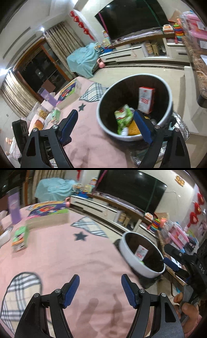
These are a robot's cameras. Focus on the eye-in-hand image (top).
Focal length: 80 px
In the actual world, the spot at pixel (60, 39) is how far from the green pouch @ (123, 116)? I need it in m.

2.973 m

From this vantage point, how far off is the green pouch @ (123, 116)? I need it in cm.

23.6 cm

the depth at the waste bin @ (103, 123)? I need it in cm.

18.6 cm

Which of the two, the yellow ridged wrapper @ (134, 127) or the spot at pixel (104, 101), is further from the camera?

The spot at pixel (104, 101)

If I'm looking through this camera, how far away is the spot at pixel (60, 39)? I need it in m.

2.037 m

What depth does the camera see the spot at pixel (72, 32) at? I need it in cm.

218.1 cm

